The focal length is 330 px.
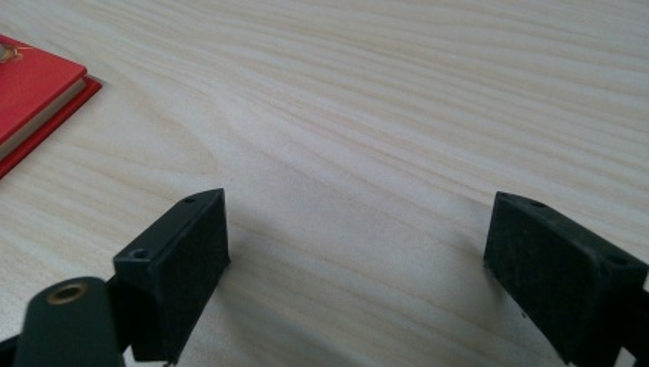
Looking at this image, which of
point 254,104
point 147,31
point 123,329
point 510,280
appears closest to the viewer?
point 123,329

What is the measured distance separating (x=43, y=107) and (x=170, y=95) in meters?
0.043

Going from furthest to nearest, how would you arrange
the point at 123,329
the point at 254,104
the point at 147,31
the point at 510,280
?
the point at 147,31
the point at 254,104
the point at 510,280
the point at 123,329

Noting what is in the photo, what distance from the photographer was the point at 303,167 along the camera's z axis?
11.7 centimetres

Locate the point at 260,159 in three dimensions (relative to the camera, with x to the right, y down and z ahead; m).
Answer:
(-0.023, -0.008, 0.119)

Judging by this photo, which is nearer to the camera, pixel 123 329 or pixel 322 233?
pixel 123 329

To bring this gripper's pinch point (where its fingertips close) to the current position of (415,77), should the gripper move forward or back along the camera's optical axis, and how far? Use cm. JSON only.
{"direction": "forward", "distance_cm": 2.7}

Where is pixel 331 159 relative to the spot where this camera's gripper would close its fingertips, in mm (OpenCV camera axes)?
(-6, -15, 7)

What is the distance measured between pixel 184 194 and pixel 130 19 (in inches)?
4.19

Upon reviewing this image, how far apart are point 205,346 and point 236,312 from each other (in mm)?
11

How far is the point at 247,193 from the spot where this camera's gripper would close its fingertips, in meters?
0.035

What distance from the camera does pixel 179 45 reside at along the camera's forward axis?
150 mm

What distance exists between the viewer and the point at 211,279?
0.078 meters

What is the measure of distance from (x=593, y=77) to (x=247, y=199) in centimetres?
15.0

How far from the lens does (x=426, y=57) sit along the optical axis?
0.476 feet

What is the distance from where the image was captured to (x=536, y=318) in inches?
2.83

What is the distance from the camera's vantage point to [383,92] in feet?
0.443

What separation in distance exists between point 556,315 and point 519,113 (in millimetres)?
88

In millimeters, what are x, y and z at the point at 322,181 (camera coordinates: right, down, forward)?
(-1, -1, 115)

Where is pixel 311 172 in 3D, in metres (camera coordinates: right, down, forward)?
(-0.004, -0.004, 0.116)

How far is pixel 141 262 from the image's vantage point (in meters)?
0.056

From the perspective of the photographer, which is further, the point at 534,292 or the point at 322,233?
the point at 322,233

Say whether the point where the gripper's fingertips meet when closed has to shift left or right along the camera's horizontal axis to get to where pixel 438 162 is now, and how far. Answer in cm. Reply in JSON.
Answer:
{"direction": "right", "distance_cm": 3.2}

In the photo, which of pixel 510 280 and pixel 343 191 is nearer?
pixel 510 280

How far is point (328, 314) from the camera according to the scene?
0.306 ft

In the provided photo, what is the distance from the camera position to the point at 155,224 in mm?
68
